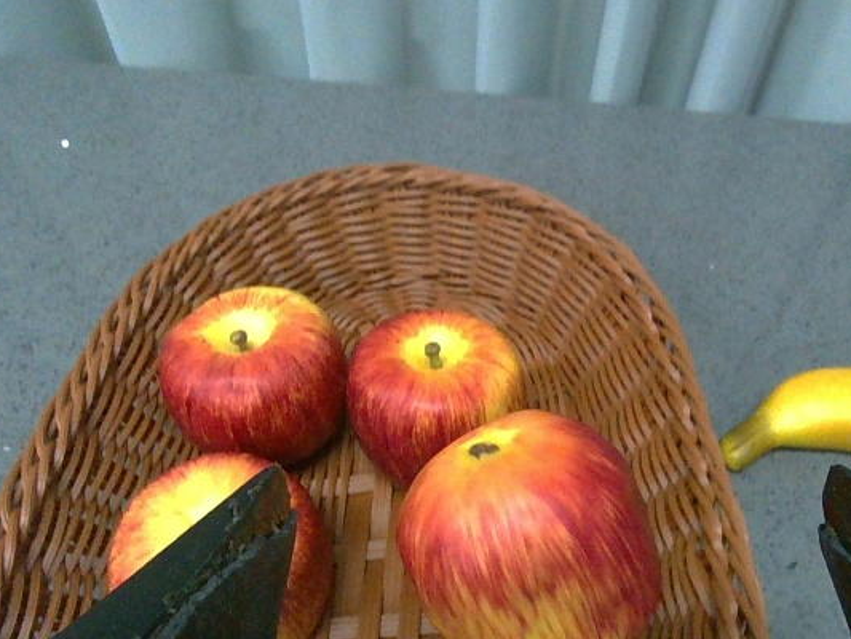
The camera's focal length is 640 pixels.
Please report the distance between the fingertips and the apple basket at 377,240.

approximately 10.3 inches

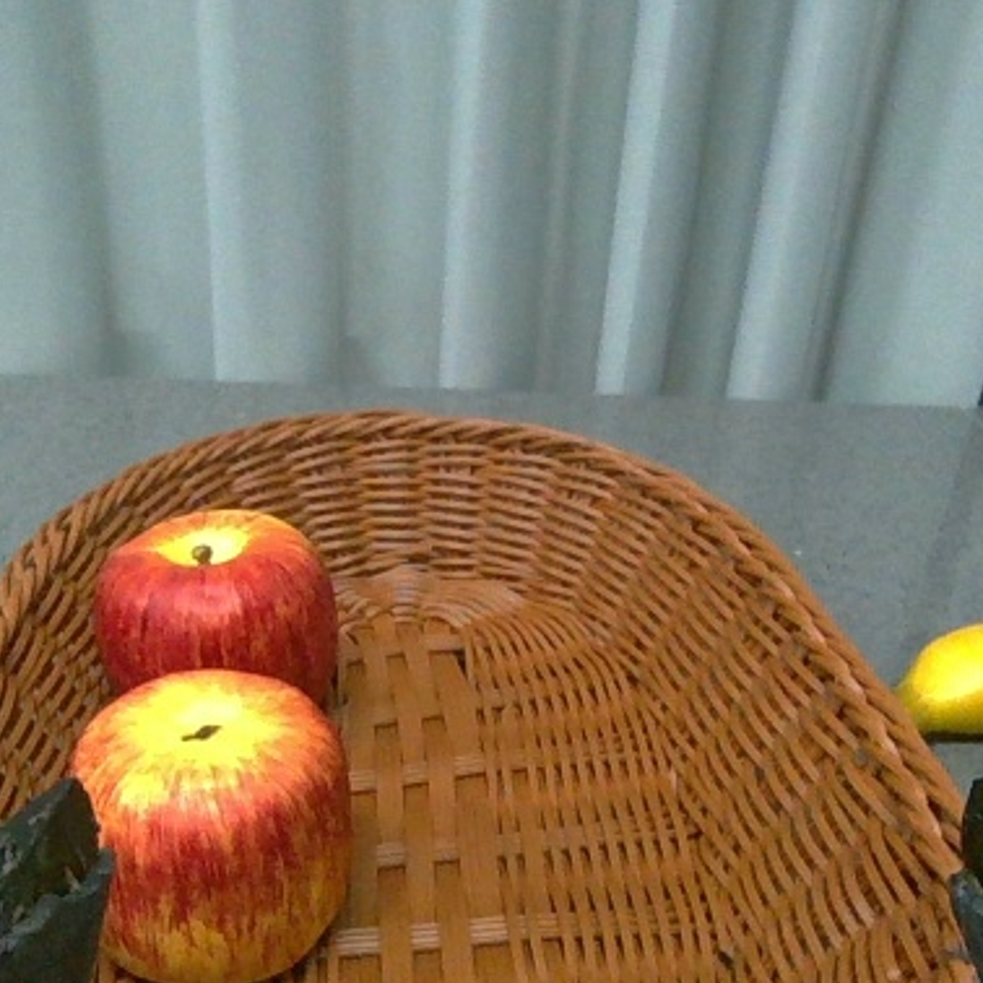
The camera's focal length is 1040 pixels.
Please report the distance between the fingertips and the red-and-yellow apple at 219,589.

approximately 7.7 inches

